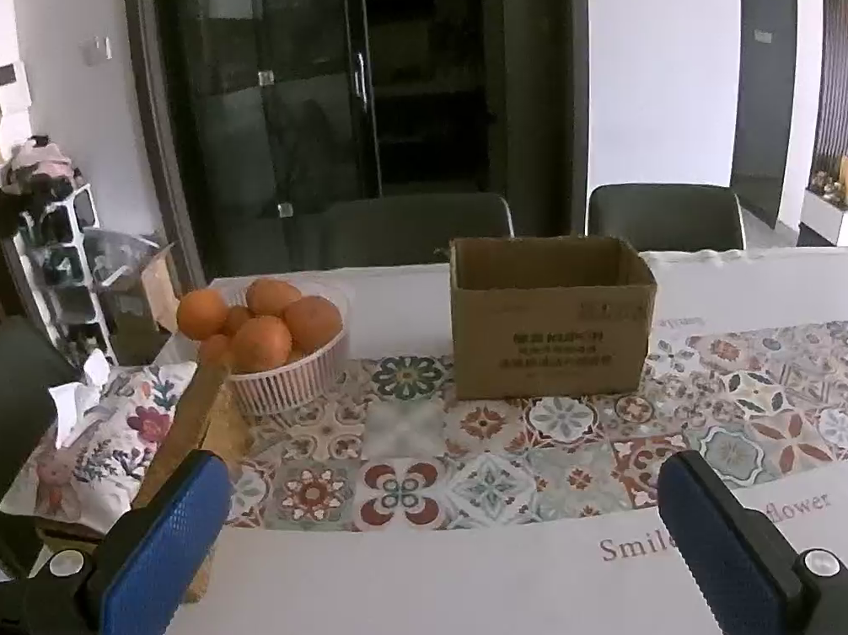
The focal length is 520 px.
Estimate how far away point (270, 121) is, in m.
1.706
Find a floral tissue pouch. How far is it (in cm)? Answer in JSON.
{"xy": [86, 481], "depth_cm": 33.4}
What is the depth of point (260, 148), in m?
1.755
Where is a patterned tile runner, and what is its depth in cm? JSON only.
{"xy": [390, 450], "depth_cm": 56.4}
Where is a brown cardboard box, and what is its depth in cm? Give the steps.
Location: (550, 314)
Opposite edges: (452, 318), (652, 315)
Apparent size = sqrt((652 - 452)^2 + (318 - 315)^2) = 200 px
Real size: about 22.9 cm
Depth = focal length * real size / apparent size = 520 * 22.9 / 200 = 59.5 cm
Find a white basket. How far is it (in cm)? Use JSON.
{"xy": [287, 386], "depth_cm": 60.1}
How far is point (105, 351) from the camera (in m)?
1.783
